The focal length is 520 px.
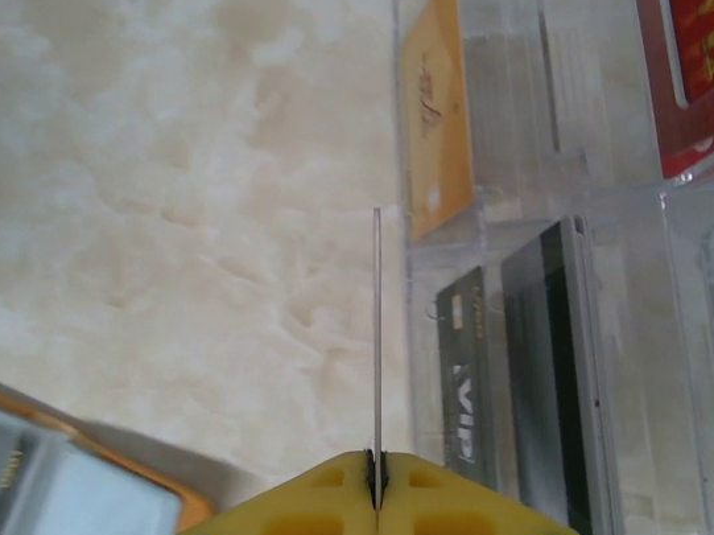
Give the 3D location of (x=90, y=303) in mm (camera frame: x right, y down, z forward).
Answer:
(-119, 16, 236)

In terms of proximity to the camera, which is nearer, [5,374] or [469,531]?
[469,531]

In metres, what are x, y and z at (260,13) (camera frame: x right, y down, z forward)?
(-0.045, -0.118, 0.248)

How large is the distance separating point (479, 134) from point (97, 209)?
17.6 centimetres

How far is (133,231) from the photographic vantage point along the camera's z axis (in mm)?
238

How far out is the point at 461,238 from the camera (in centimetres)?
17.0

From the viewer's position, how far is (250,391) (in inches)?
8.31

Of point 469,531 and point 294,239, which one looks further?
point 294,239

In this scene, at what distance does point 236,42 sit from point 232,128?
0.04 metres

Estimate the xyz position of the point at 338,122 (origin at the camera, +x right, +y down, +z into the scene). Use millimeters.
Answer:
(-8, -63, 227)

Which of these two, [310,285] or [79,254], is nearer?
[310,285]

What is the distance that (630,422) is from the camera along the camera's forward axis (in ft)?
0.58

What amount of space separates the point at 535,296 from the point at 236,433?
0.13 meters

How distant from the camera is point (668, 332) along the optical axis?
182mm

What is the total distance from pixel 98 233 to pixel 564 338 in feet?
0.69

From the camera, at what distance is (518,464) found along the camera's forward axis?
136mm

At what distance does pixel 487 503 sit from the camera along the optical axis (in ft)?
0.23

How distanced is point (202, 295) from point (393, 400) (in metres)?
0.09

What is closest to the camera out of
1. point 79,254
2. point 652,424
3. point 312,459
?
point 652,424

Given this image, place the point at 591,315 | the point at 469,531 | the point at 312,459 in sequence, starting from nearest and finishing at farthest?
1. the point at 469,531
2. the point at 591,315
3. the point at 312,459

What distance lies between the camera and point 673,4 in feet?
0.42

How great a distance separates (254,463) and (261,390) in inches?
1.12

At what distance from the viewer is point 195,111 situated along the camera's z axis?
0.801 ft
